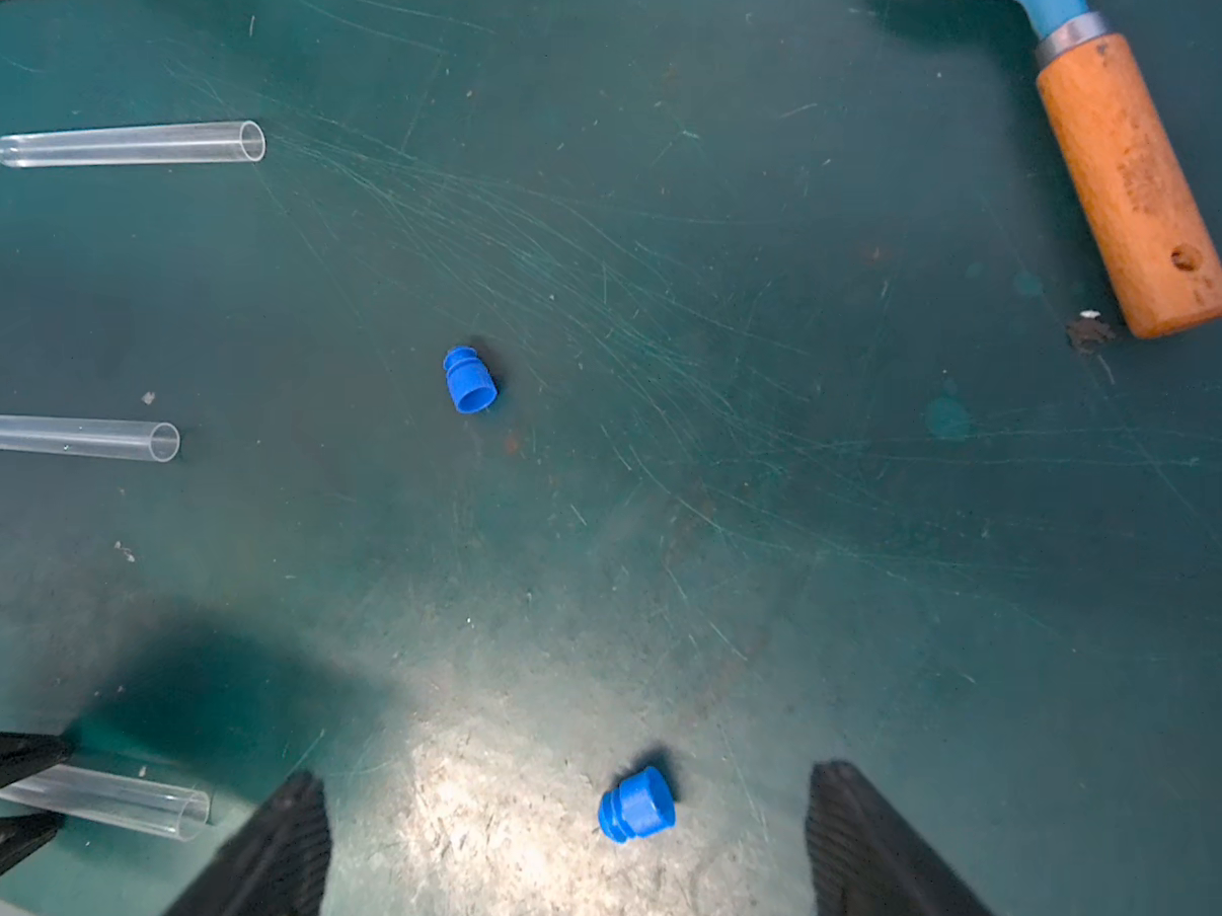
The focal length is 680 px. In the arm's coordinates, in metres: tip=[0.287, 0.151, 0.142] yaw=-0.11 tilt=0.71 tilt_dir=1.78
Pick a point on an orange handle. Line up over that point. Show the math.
Orange handle: at (1149, 228)
Going straight down, the gripper lands at: (661, 683)
Gap right in the picture: about 0.139 m
Gap up in the picture: about 0.119 m
Picture right, in the arm's axes = (cos(yaw), sin(yaw)) = (cos(-0.11), sin(-0.11)) = (0.994, -0.110)
Picture up, in the arm's axes = (-sin(yaw), cos(yaw)) = (0.110, 0.994)
Move = gap right * picture right + gap up * picture up = 0.139 * (0.994, -0.110) + 0.119 * (0.110, 0.994) = (0.151, 0.103) m
Goal = tip + move = (0.287, 0.151) + (0.151, 0.103) = (0.438, 0.254) m
Distance to move = sqrt(0.151^2 + 0.103^2) = 0.183 m
Lined up to begin with (within 0.02 m)? 0.183 >= 0.02, so no
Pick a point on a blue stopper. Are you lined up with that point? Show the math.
Blue stopper: at (635, 811)
Going straight down, the gripper lands at: (661, 683)
Gap right in the picture: about -0.007 m
Gap up in the picture: about -0.033 m
Picture right, in the arm's axes = (cos(yaw), sin(yaw)) = (cos(-0.11), sin(-0.11)) = (0.994, -0.110)
Picture up, in the arm's axes = (-sin(yaw), cos(yaw)) = (0.110, 0.994)
Move = gap right * picture right + gap up * picture up = -0.007 * (0.994, -0.110) + (-0.033) * (0.110, 0.994) = (-0.011, -0.032) m
Goal = tip + move = (0.287, 0.151) + (-0.011, -0.032) = (0.276, 0.119) m
Distance to move = sqrt((-0.011)^2 + (-0.032)^2) = 0.034 m
Lined up (within 0.02 m)? 0.034 >= 0.02, so no
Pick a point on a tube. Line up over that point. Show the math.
Tube: at (48, 435)
Going straight down, the gripper lands at: (661, 683)
Gap right in the picture: about -0.269 m
Gap up in the picture: about 0.088 m
Picture right, in the arm's axes = (cos(yaw), sin(yaw)) = (cos(-0.11), sin(-0.11)) = (0.994, -0.110)
Picture up, in the arm's axes = (-sin(yaw), cos(yaw)) = (0.110, 0.994)
Move = gap right * picture right + gap up * picture up = -0.269 * (0.994, -0.110) + 0.088 * (0.110, 0.994) = (-0.258, 0.117) m
Goal = tip + move = (0.287, 0.151) + (-0.258, 0.117) = (0.029, 0.268) m
Distance to move = sqrt((-0.258)^2 + 0.117^2) = 0.283 m
Lined up to begin with (within 0.02 m)? 0.283 >= 0.02, so no
